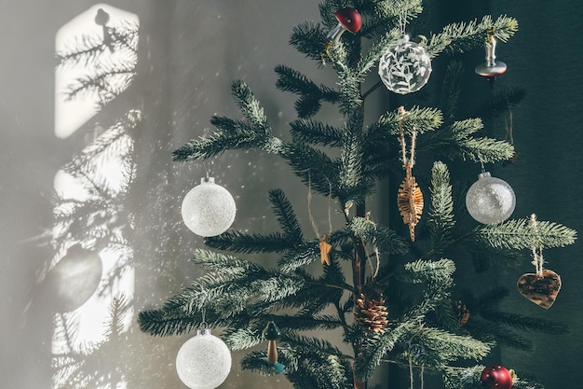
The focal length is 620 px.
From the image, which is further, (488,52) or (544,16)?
(544,16)

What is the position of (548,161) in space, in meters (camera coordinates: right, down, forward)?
(0.67, -0.08, 1.61)

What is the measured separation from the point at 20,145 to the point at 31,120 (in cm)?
5

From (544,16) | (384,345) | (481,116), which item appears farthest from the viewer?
(544,16)

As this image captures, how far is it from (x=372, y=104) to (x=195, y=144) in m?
0.77

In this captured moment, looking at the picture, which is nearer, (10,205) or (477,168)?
(10,205)

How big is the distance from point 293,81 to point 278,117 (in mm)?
296

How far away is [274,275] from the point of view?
121 centimetres

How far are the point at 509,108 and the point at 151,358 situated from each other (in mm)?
983

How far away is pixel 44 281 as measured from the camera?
1.27 metres

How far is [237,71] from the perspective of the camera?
63.0 inches

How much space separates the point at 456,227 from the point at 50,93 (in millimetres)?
878

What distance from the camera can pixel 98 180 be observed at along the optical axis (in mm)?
1371

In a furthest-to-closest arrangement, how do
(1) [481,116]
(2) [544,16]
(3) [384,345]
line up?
1. (2) [544,16]
2. (1) [481,116]
3. (3) [384,345]

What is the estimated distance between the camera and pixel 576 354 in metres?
1.55

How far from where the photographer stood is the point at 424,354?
1081mm

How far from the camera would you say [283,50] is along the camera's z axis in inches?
65.5

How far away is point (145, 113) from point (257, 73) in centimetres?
32

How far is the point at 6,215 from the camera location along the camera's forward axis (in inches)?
47.8

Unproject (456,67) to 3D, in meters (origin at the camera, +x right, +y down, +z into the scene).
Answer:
(0.36, -0.28, 1.35)

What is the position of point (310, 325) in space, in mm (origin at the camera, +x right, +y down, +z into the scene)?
(40, 272, 1292)

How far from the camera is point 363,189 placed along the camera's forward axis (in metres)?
1.20
